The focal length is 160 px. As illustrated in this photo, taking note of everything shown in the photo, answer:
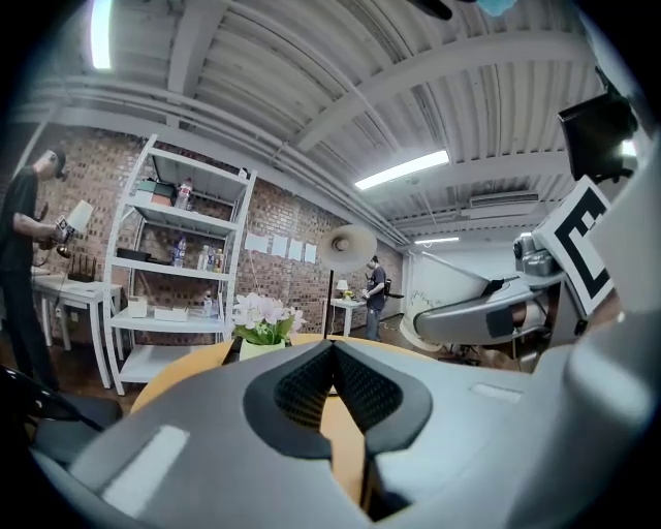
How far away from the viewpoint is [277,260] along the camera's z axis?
2.03 m

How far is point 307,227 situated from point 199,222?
1.58 metres

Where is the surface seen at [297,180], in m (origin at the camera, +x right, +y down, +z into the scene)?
(-0.486, -1.322, 2.277)

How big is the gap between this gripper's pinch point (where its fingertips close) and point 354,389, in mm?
39

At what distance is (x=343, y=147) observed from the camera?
190.2cm

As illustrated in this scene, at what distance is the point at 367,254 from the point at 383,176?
67.32 inches

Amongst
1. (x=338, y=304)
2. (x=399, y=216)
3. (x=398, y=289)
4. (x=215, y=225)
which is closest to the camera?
(x=215, y=225)

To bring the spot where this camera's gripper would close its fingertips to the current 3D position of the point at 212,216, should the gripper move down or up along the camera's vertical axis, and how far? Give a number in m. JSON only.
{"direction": "up", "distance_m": 0.576}

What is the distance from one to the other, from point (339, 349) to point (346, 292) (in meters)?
2.78

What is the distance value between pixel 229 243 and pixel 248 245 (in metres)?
0.23

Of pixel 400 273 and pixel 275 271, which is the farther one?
pixel 400 273

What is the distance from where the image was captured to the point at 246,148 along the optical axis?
163.6 centimetres

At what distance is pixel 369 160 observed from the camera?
2.11 metres

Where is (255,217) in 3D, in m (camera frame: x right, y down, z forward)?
(-0.921, -0.582, 1.822)

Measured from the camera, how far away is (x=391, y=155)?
1918 millimetres

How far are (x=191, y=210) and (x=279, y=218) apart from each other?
1092mm

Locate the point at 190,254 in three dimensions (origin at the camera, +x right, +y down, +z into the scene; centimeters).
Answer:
(-142.9, -9.1, 130.3)

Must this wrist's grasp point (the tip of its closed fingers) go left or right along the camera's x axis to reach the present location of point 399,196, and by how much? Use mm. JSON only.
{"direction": "right", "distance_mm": 1188}

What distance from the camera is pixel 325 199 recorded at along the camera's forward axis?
2703mm

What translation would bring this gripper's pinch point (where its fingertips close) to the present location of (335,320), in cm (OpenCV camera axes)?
(11.2, 101.0, 267.4)

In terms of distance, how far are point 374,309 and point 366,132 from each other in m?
2.48

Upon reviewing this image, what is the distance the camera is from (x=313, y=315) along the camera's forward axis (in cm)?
244.3

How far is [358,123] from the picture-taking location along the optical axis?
4.823ft

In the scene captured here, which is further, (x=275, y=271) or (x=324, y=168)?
(x=324, y=168)

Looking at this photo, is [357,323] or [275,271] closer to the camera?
[275,271]

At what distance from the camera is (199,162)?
874 mm

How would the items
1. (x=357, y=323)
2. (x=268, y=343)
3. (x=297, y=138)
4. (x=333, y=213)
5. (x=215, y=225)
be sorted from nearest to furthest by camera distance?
1. (x=268, y=343)
2. (x=215, y=225)
3. (x=297, y=138)
4. (x=333, y=213)
5. (x=357, y=323)
